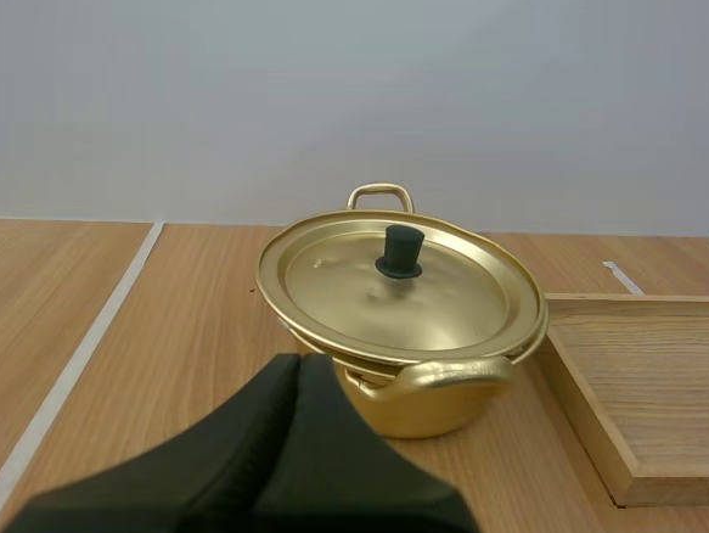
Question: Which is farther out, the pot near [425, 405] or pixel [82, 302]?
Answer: It's pixel [82, 302].

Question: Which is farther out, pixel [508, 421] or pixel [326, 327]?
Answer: It's pixel [508, 421].

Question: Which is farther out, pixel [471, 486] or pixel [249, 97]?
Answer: It's pixel [249, 97].

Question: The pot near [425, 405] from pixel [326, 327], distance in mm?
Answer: Close to 64 millimetres.

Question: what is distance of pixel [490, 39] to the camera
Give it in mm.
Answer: About 402 millimetres from the camera.

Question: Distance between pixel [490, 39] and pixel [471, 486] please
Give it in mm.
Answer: My estimate is 351 millimetres.

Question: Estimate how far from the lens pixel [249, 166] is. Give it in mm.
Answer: It's about 452 millimetres away.

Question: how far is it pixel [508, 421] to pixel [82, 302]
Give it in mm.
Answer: Roughly 319 millimetres in a straight line.

